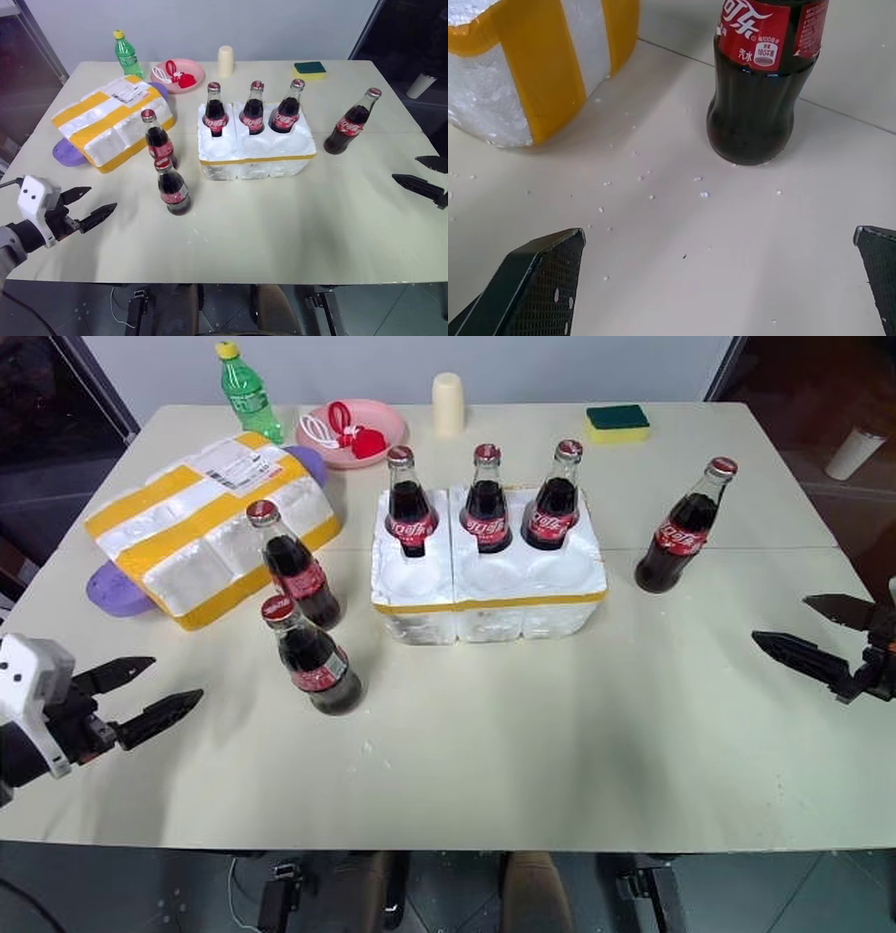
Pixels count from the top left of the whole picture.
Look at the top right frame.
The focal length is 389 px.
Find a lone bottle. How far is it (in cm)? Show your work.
Position in the image: (765, 73)
Edges: (714, 60), (806, 79)
Size in pixels = sqrt((806 - 714)^2 + (79 - 60)^2) = 94 px
Actual size ≈ 5.2 cm
Depth = focal length * actual size / size in pixels = 389 * 5.2 / 94 = 21.5 cm
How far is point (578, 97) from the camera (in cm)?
28.3
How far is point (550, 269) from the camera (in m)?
0.078
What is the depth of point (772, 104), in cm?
22.4
